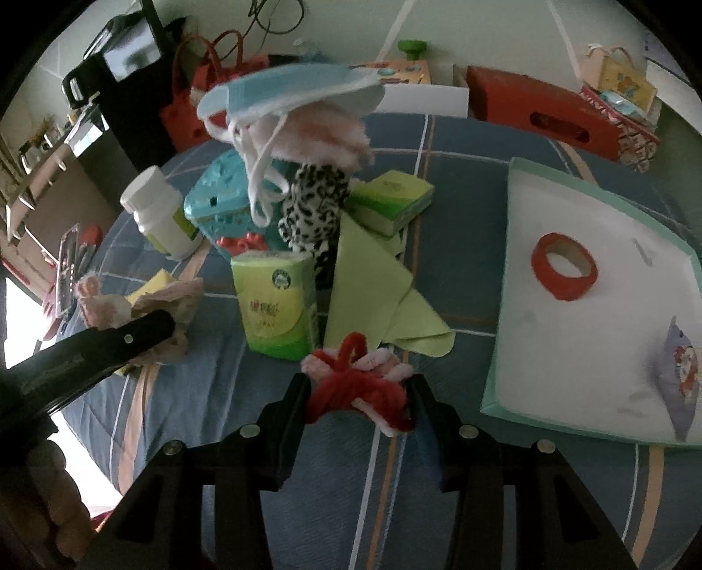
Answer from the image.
**As seen in the photo, which lies farther from the camera: the spot at pixel [478, 185] or the spot at pixel [160, 293]? Reply in plain English.**
My answer is the spot at pixel [478, 185].

**distance from camera to the tissue pack located at [276, 302] (cm)? Reply in plain English.**
Close to 14.3 cm.

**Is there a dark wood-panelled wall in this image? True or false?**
False.

**How far away from the viewer does the green box located at [395, 197] sit (cm)? Reply in plain English.**
That's 19.3 cm.

**depth of the spot at pixel [227, 345]
(Unit: cm) Reply in plain English.**
Estimated at 18.5 cm.

**Locate a white tray and estimate the distance from the camera (cm).**
[526, 210], 19.9 cm

**At which pixel can you see the green cloth, and how far away, in cm?**
[373, 289], 16.2 cm

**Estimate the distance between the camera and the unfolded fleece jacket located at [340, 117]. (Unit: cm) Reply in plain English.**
I can't see the unfolded fleece jacket here.

